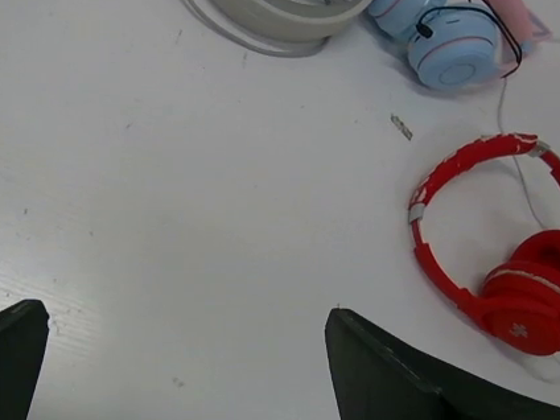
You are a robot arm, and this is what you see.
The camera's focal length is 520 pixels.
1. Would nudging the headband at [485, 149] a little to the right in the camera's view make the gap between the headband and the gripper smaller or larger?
larger
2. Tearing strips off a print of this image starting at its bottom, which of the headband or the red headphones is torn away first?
the red headphones
